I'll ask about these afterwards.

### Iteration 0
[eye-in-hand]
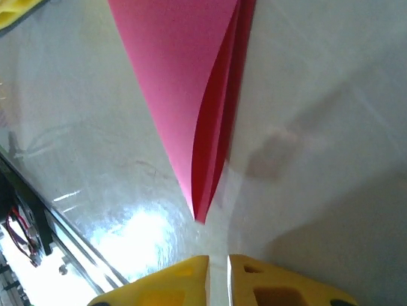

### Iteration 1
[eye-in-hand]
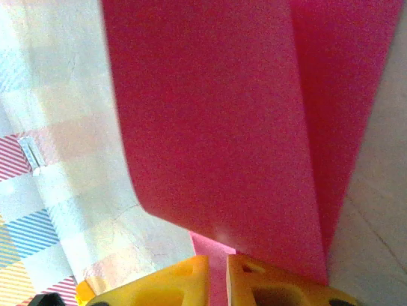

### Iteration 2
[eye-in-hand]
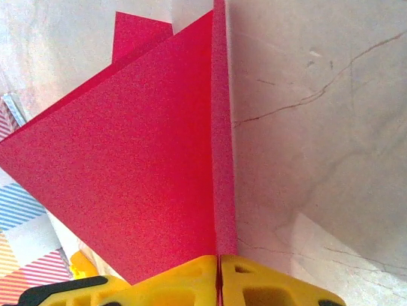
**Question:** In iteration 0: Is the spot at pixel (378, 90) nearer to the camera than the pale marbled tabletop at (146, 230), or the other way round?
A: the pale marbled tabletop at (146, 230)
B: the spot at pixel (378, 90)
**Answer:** B

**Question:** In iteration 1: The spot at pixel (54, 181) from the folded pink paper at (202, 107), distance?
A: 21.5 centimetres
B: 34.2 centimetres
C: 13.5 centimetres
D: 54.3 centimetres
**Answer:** B

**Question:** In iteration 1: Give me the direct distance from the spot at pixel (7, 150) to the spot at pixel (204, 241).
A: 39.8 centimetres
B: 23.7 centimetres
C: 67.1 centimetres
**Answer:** C

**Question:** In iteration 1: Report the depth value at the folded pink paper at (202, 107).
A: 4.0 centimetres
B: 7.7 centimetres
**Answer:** B

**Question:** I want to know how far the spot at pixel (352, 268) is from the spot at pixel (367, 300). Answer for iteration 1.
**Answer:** 0.7 centimetres.

